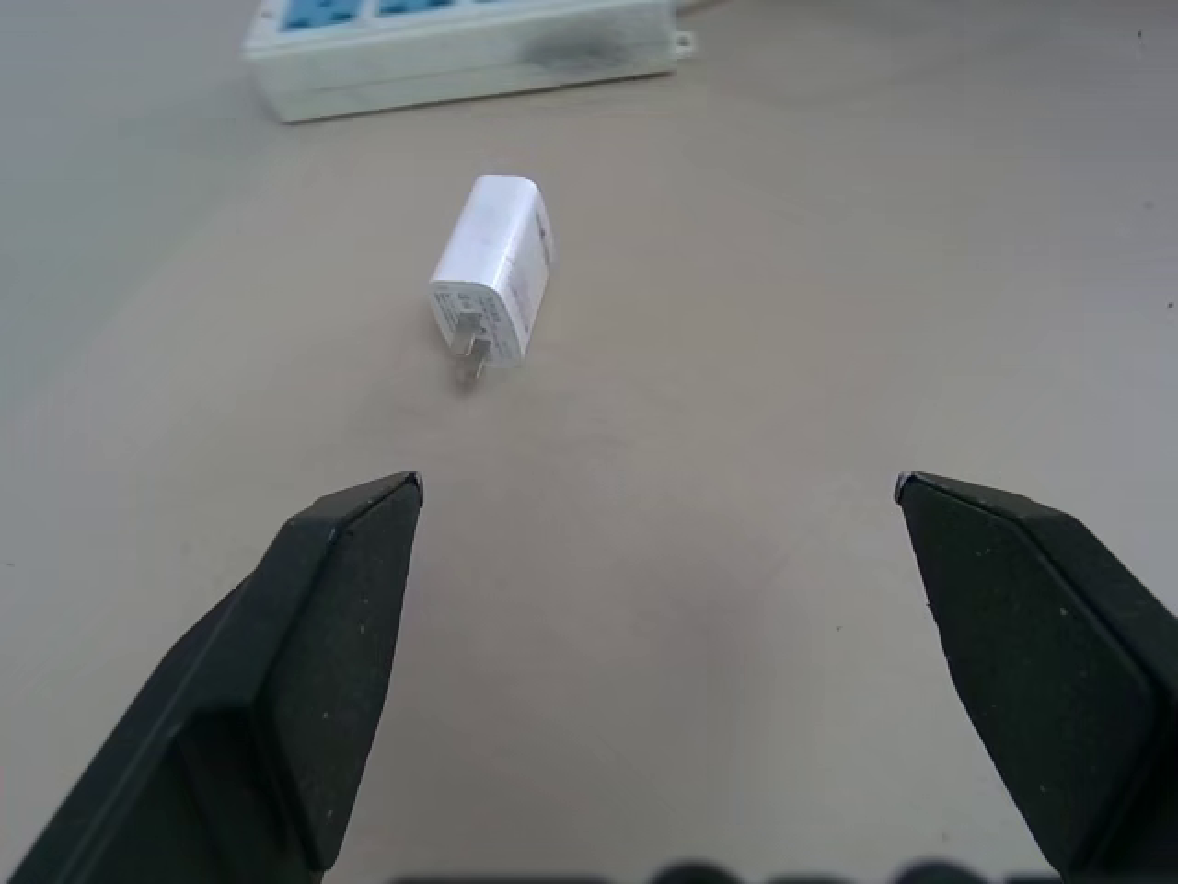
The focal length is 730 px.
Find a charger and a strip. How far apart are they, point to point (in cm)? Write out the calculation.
Charger: pixel (494, 277), depth ≈ 18.4 cm
Strip: pixel (459, 48), depth ≈ 26.6 cm
Offset in the image plane ≈ 10.7 cm
Depth offset = 26.6 - 18.4 = 8.2 cm
Straight-line distance = sqrt(offset in the image plane^2 + depth offset^2) = sqrt(10.7^2 + 8.2^2) = 13.5 cm
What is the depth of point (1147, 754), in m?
0.059
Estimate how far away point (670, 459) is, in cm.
18.1
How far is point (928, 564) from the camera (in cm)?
9.6
